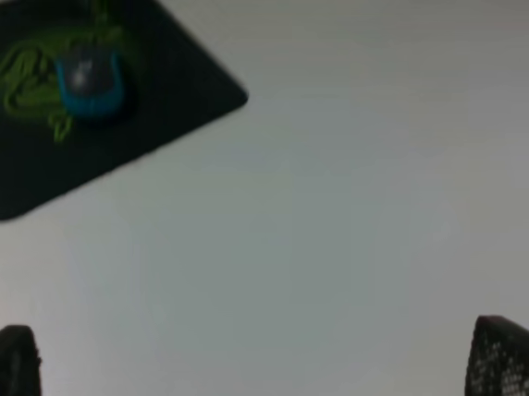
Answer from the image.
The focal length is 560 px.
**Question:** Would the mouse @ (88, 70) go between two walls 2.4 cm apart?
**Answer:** no

